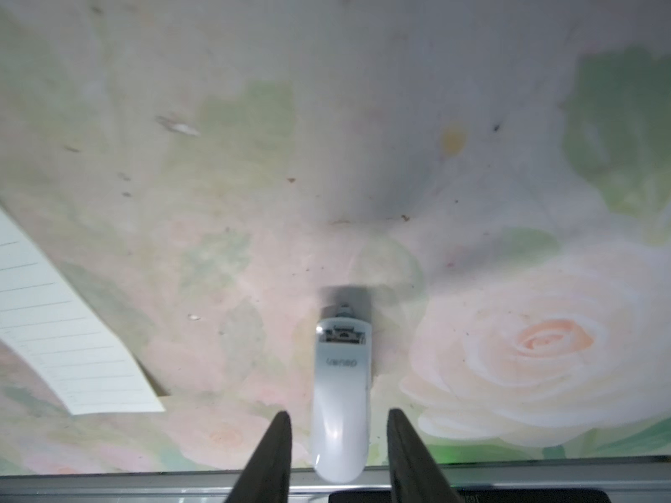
Is the fingertip distance to the receipt located at column 25, row 296 shorter than 70 mm? no
How much further along its pointing direction must the tool tip go to reach the level of the white stapler located at column 342, row 388? Give it in mm. Reply in plain English. I'd say 10 mm.
What lateral correction lines the TCP up with the white stapler located at column 342, row 388? Give it in mm. Reply in plain English. Should be 3 mm right.
